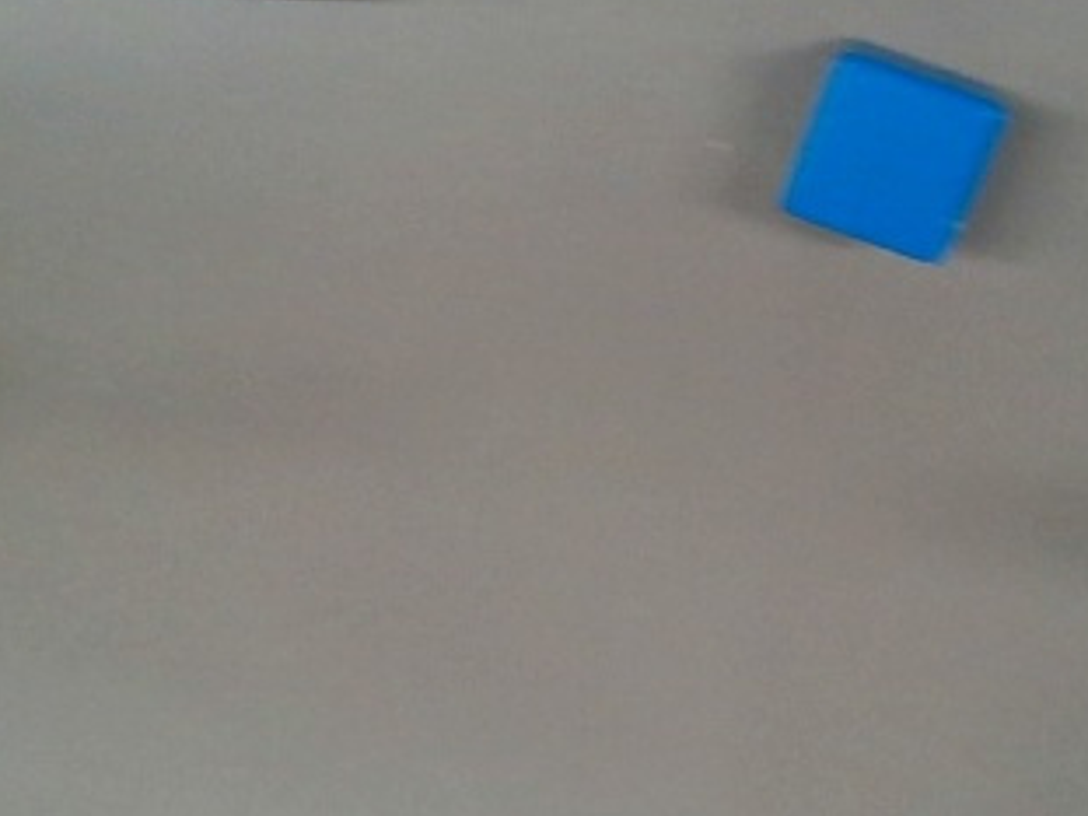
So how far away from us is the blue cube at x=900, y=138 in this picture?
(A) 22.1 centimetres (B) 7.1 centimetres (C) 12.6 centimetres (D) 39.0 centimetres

(D) 39.0 centimetres

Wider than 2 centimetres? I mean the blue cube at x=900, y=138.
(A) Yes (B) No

(A) Yes

